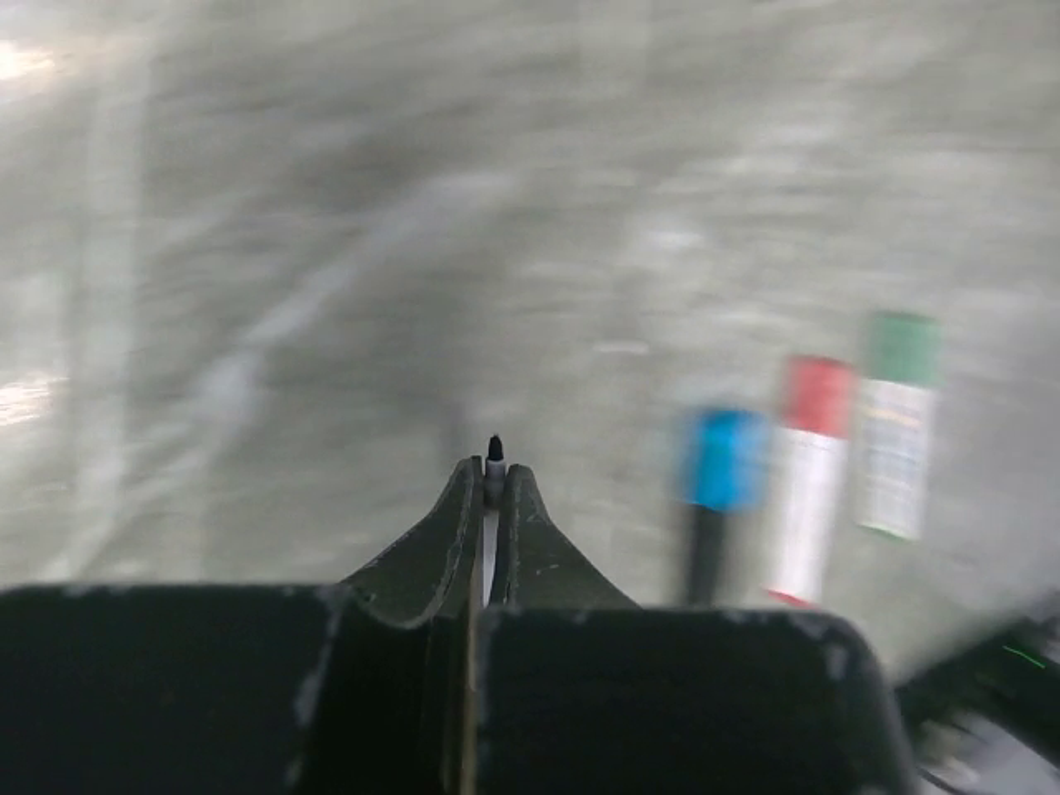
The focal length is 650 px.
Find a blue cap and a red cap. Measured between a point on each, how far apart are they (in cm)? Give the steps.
Blue cap: pixel (726, 472), depth ≈ 25.6 cm
Red cap: pixel (822, 381), depth ≈ 27.7 cm
Offset across the image ≈ 6.0 cm
Depth offset = 27.7 − 25.6 = 2.1 cm
Distance = √(offset across the image² + depth offset²) = √(6.0² + 2.1²) = 6.4 cm
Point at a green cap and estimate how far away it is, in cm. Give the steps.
Position in the image: (903, 340)
Edges: (900, 381), (906, 313)
Size in the image = √((906 − 900)² + (381 − 313)²) = 68 px
Real size ≈ 3.3 cm
Distance from the camera = focal length × real size / size in the image = 650 × 3.3 / 68 = 31.5 cm
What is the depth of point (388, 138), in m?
0.163
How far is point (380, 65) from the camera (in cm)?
15.6
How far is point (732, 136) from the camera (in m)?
0.212
